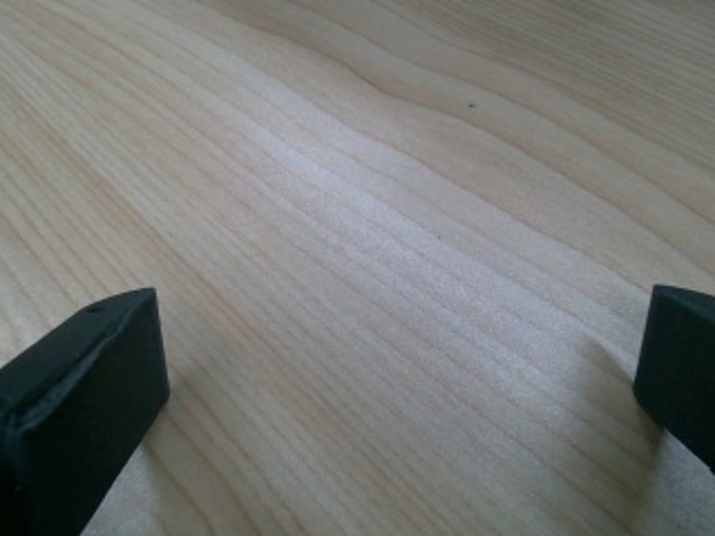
Work out how far the point at (649,121) is from the camera's viewpoint. [centimeters] A rough figure will do.
Answer: 14 centimetres.
Along the viewing direction, how far away is the point at (166,396) in centimeters? A rough figure will do.
Answer: 10 centimetres.
How far off is the point at (110,30) from whoever took this picture in centimeters? A rough figure will do.
Answer: 15 centimetres.
what depth is the point at (32,59) at
[centimeters] A rough figure will do.
Answer: 15 centimetres.
Please tell me the depth of the point at (304,398) as seen from the camera. [centimeters] A rough figure will do.
Answer: 10 centimetres.
Estimate the camera's range to the point at (669,204). [centimeters] A rough figure will do.
Answer: 13 centimetres.
Depth of the point at (508,246) from the viewer in centimeters? A rough figure will do.
Answer: 12 centimetres.
How long would a straight line from the point at (669,204) to the point at (649,121) be in centimeters? A rough figure will do.
Answer: 3 centimetres.
